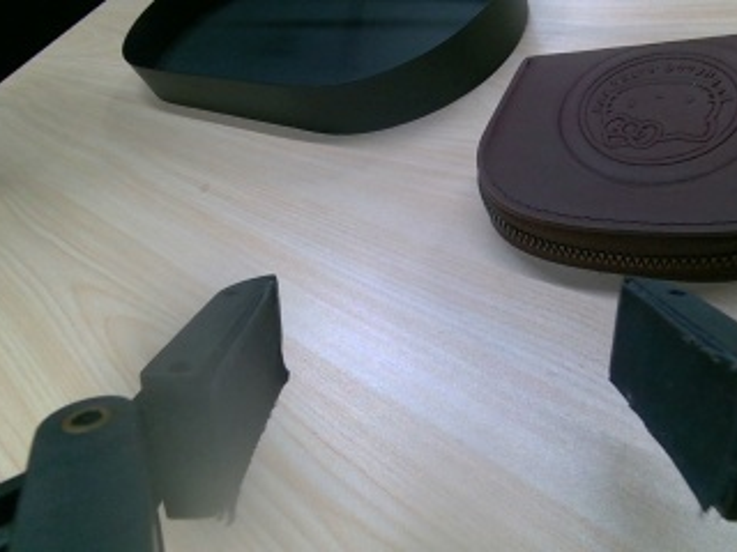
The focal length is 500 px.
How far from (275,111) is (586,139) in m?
0.170

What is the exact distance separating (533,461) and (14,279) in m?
0.292

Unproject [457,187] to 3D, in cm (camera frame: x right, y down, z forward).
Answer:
(3.7, -3.6, 20.3)

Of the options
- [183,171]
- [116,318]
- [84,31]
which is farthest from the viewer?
[84,31]

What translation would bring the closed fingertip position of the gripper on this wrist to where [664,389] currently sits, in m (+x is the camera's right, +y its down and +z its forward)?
(0.034, 0.013, -0.029)

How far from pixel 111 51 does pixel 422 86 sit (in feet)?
1.168

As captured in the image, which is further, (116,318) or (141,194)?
(141,194)

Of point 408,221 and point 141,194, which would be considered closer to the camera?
point 408,221

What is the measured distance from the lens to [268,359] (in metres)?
0.092

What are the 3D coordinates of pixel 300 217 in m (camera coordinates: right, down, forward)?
(-0.030, -0.027, 0.230)

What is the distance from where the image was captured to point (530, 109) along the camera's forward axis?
6.89 inches

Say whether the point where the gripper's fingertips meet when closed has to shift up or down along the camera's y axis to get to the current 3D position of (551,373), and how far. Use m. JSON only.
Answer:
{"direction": "down", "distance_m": 0.023}

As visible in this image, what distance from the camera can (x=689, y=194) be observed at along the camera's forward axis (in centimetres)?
13.4

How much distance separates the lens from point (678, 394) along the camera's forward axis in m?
0.078

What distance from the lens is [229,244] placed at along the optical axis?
9.35 inches

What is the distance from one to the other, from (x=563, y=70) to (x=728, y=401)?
0.147m

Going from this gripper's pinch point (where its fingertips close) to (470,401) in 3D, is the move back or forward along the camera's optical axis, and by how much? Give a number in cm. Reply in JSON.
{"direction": "forward", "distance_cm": 4.0}

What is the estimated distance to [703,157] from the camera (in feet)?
0.451

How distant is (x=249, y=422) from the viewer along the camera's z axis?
0.271 feet

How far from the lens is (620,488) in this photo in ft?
0.403

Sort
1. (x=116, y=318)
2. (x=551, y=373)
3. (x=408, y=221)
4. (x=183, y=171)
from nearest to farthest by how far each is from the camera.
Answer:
(x=551, y=373), (x=408, y=221), (x=116, y=318), (x=183, y=171)

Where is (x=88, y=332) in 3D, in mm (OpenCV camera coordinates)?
(-129, 26, 240)

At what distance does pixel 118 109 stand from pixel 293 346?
28.2cm

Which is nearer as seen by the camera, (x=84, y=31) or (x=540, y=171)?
(x=540, y=171)

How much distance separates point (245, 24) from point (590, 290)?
0.335 meters

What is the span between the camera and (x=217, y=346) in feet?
0.240

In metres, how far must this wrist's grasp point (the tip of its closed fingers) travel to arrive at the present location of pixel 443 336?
0.058
